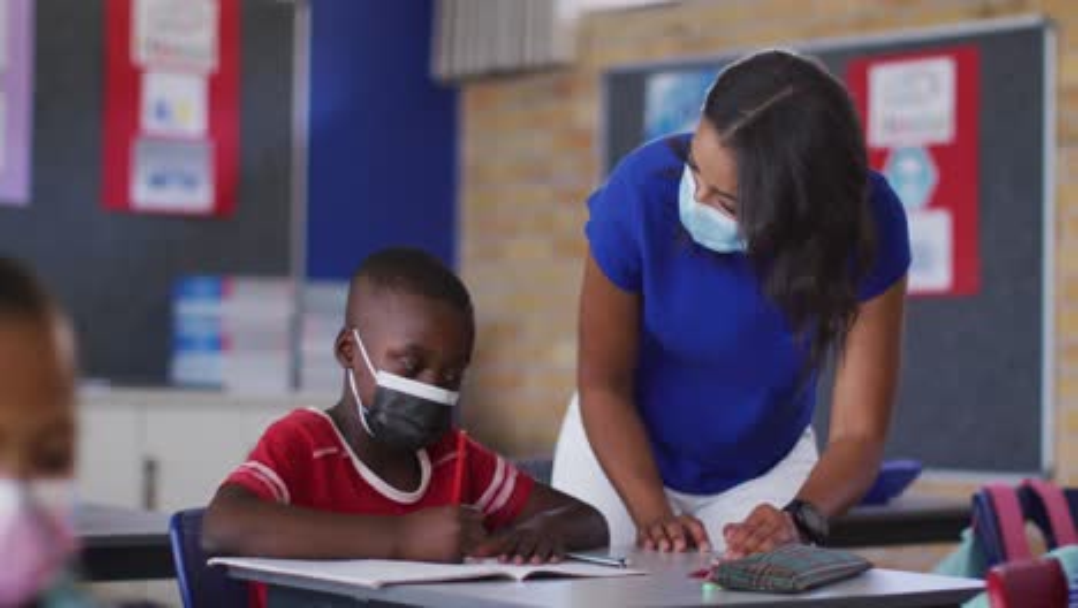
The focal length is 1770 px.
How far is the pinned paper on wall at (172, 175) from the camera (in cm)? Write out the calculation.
Edges: (130, 175), (214, 175)
True size ≈ 26.8 cm
Apparent size = 214 - 130 = 84 px
Distance from the camera = focal length × true size / apparent size = 1770 × 26.8 / 84 = 564.7 cm
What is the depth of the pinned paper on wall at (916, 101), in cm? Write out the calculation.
Edges: (913, 58), (913, 146)
True size ≈ 24.6 cm
Apparent size = 146 - 58 = 88 px
Distance from the camera = focal length × true size / apparent size = 1770 × 24.6 / 88 = 494.8 cm
